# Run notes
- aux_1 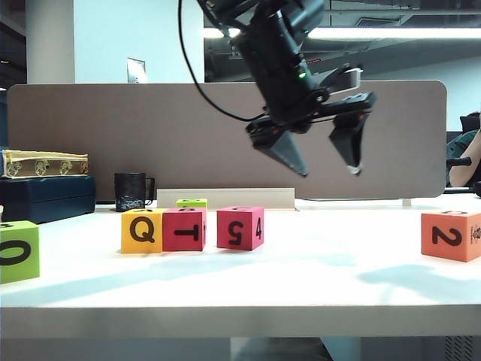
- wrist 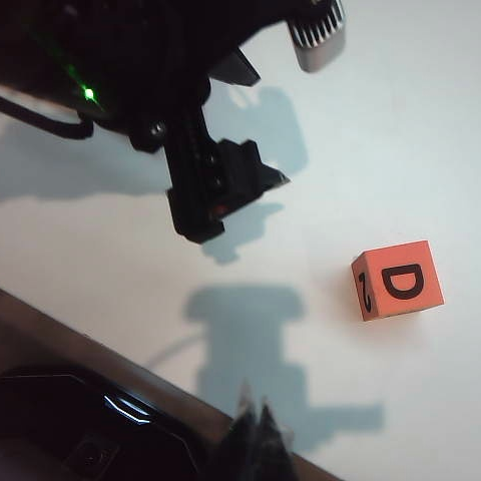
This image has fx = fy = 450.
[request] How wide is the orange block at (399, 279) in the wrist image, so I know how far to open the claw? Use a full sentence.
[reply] The real-world width of the orange block at (399, 279) in the wrist image is close to 2.6 inches.
